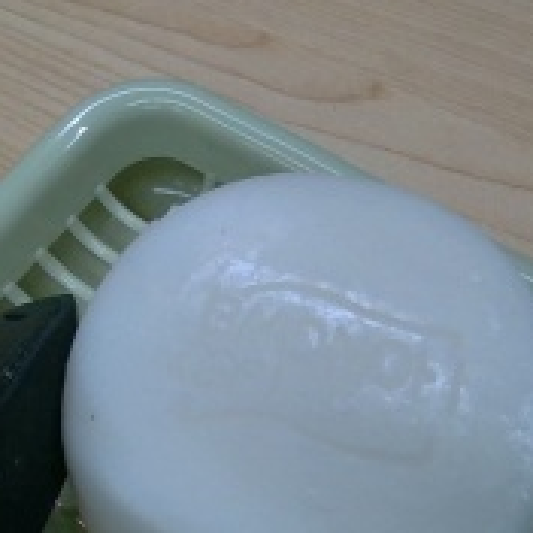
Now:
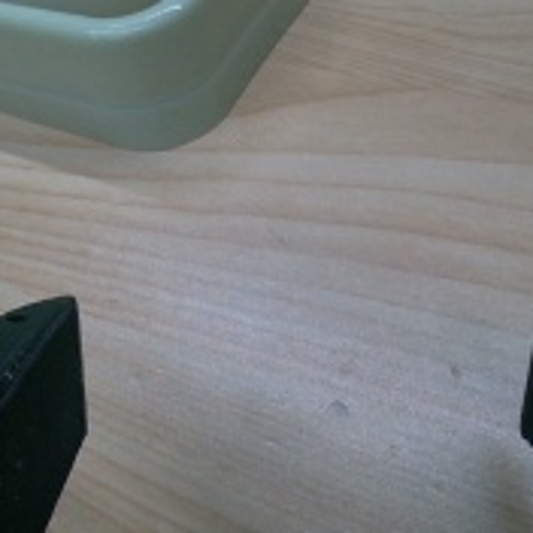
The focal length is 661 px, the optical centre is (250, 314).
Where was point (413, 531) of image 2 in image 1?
out of view
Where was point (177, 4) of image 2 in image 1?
out of view
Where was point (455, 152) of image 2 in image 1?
out of view
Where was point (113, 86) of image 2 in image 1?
out of view
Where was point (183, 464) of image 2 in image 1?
out of view
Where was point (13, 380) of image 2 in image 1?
on the gripper
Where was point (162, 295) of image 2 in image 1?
out of view
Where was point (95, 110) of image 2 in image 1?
out of view
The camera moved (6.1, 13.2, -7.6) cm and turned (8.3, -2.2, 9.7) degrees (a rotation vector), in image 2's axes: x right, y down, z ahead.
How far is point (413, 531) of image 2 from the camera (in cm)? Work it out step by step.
Match in image 1: out of view, so can't triangulate
Estimated depth ≈ 11.1 cm
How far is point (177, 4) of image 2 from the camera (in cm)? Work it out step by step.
Match in image 1: out of view, so can't triangulate
Estimated depth ≈ 14.3 cm
